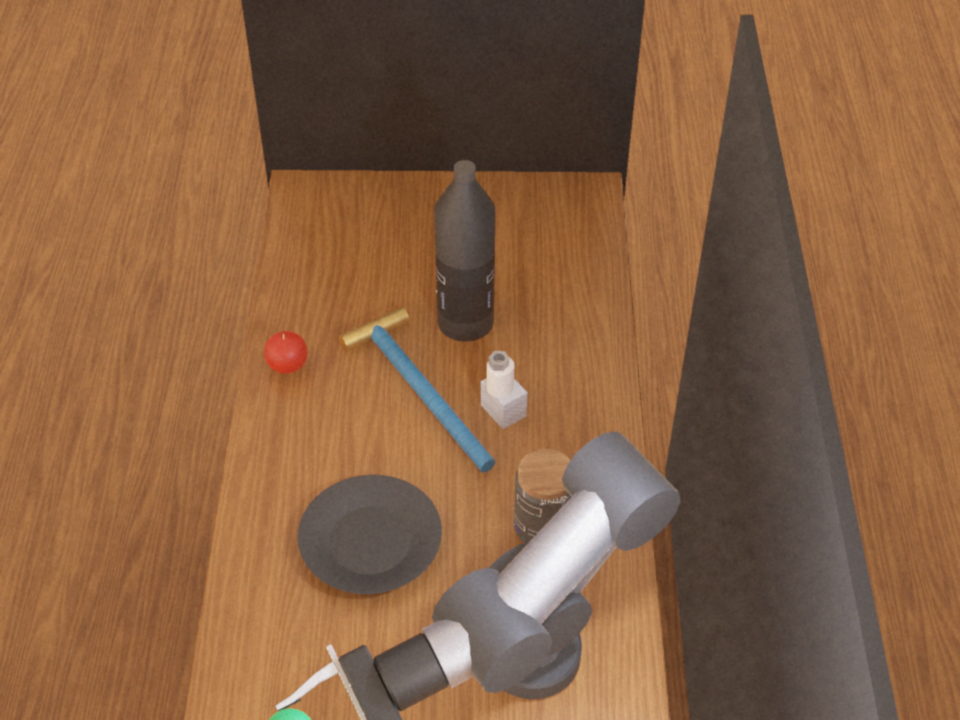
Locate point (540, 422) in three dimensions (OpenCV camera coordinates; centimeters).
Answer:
(8.8, 9.1, 206.4)

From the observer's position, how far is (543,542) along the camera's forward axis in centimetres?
160.7

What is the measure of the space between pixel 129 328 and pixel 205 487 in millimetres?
527

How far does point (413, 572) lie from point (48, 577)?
131.8 cm

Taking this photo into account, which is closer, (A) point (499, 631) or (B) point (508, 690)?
(A) point (499, 631)

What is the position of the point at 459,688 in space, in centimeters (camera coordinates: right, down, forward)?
(-2.6, 41.2, 177.8)

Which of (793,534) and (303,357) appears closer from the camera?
(793,534)

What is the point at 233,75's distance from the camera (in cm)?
402.3

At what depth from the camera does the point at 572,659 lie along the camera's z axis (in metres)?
1.766

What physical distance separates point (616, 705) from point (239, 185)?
2285 mm

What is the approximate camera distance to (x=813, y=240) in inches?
140.87

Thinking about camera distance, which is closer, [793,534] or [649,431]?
[793,534]

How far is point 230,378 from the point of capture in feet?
10.717

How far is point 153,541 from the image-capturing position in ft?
9.732

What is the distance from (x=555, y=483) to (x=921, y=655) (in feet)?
4.270

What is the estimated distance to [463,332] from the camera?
215.4 cm

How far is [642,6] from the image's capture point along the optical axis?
218.1cm
